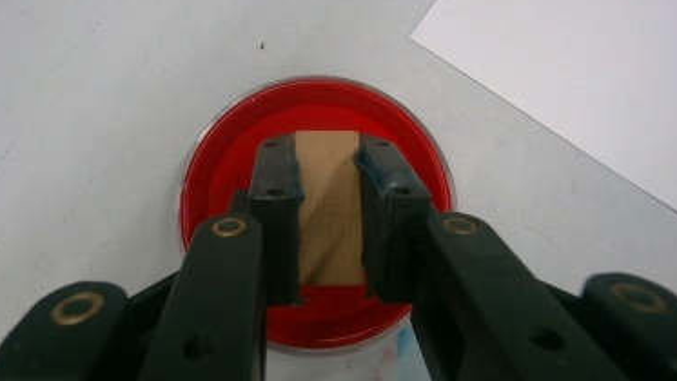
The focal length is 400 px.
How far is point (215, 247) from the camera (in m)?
0.07
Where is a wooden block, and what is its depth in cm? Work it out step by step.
Location: (331, 207)
Opposite edges: (327, 130), (331, 283)
Span in the image = sqrt((331 - 327)^2 + (283 - 130)^2) = 153 px
True span ≈ 3.9 cm
Distance = focal length * true span / span in the image = 400 * 3.9 / 153 = 10.2 cm
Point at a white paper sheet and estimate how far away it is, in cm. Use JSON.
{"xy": [570, 44], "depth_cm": 13.1}
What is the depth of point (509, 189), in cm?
12.5
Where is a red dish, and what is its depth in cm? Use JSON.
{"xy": [304, 104], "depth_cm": 11.8}
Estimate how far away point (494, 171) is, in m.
0.13
